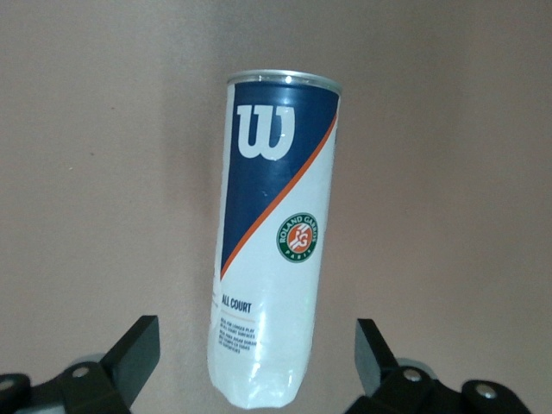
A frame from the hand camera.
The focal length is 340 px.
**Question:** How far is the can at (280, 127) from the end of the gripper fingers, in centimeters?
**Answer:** approximately 11.2cm

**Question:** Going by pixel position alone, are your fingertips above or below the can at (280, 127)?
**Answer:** below

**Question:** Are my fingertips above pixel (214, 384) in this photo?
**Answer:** yes

